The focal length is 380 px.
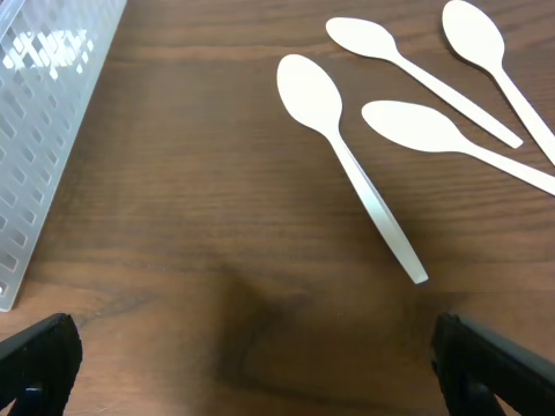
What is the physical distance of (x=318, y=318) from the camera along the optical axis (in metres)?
0.19

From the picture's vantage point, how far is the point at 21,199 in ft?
0.63

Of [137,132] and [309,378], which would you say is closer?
[309,378]

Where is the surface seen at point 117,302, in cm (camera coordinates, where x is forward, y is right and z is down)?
(18.9, -8.3, 4.9)

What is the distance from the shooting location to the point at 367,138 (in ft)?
0.80

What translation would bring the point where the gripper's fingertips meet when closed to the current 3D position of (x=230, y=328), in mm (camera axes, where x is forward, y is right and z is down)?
(88, -16, 25)

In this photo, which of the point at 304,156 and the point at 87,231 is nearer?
the point at 87,231

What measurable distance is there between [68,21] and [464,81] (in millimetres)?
267

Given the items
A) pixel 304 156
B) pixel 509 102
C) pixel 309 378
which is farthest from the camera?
pixel 509 102

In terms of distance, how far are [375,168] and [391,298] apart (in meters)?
0.08

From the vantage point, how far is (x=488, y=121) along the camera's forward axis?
0.25 m

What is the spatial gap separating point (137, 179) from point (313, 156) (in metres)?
0.11

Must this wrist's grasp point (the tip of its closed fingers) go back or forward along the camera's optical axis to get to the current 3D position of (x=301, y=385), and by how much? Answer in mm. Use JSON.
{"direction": "forward", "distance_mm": 76}

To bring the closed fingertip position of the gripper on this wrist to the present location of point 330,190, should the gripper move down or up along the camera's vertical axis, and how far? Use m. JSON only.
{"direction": "up", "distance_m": 0.045}

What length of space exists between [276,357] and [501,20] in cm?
30.3

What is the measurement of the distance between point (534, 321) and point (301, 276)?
0.364ft

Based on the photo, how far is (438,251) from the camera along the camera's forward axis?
0.667 feet

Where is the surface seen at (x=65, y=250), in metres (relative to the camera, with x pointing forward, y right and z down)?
(0.204, -0.121, 0.024)

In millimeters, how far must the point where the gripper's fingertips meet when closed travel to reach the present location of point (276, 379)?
89

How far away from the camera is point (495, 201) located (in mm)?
218

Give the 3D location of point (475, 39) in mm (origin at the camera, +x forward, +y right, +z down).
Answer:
(289, 147, -126)

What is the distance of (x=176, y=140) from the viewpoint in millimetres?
243

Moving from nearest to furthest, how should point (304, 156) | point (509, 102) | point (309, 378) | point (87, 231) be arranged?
1. point (309, 378)
2. point (87, 231)
3. point (304, 156)
4. point (509, 102)

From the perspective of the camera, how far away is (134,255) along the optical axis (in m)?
0.20

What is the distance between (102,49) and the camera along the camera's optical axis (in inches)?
11.11

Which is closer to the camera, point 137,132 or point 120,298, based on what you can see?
point 120,298

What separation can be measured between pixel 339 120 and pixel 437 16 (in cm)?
13.9
